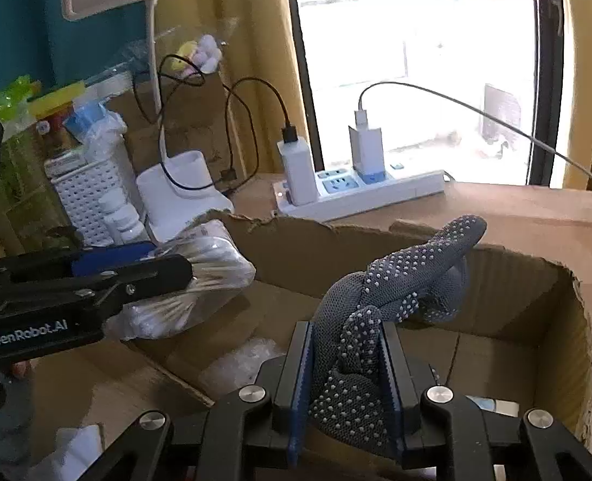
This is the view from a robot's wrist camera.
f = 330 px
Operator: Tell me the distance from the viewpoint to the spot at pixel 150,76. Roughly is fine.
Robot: 0.31 m
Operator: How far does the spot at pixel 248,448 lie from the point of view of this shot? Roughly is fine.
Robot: 0.06 m
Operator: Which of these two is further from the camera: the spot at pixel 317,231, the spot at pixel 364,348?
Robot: the spot at pixel 317,231
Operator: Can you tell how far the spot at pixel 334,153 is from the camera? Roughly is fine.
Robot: 1.94 m
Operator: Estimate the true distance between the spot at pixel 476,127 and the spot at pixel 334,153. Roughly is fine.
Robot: 0.87 m
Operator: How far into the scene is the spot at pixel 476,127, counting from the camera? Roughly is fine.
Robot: 1.65 m
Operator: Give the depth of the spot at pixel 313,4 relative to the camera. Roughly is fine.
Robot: 1.55 m
